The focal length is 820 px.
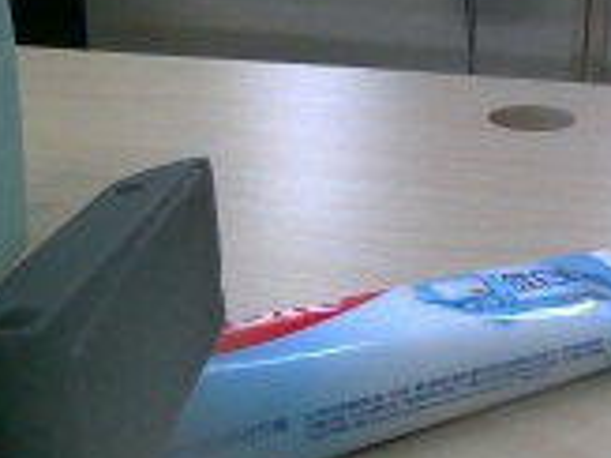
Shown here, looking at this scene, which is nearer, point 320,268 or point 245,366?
point 245,366

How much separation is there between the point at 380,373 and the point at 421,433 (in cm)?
2.4

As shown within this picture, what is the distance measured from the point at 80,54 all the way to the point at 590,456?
0.54 m

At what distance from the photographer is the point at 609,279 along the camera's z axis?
0.24 meters

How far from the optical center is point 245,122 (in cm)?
46.0

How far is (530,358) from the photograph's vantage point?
8.22 inches

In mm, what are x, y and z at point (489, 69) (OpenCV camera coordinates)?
(349, -303, 1502)

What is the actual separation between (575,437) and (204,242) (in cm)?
13.7

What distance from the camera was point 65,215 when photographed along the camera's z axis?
354 mm

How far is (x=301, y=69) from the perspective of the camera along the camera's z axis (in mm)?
563

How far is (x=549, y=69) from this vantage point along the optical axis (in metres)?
1.46

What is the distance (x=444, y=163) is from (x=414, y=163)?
14 millimetres

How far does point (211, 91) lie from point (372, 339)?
342mm

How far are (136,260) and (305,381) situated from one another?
117 millimetres

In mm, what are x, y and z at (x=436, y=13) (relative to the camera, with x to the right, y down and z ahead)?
(245, -404, 1484)

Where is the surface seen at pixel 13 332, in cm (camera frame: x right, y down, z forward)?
(-2.2, 0.8, 6.8)

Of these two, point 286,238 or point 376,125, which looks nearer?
point 286,238

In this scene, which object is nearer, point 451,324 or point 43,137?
point 451,324

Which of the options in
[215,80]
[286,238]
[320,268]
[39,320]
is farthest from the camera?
[215,80]

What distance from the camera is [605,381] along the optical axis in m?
0.22

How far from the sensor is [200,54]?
170.1 cm

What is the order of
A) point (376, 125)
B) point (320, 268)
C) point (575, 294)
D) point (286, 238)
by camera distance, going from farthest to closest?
1. point (376, 125)
2. point (286, 238)
3. point (320, 268)
4. point (575, 294)

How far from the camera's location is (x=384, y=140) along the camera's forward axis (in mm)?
417
